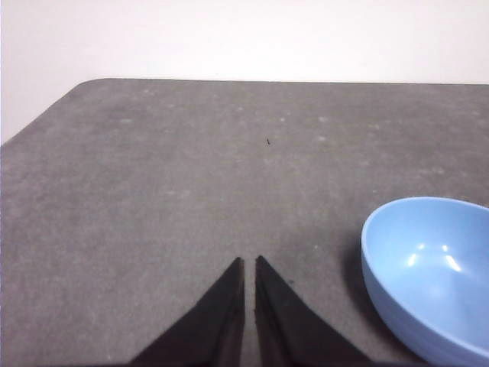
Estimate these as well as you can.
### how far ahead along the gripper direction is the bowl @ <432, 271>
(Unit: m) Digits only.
0.127

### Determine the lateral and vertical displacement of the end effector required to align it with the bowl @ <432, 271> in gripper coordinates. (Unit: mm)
141 right, 88 down

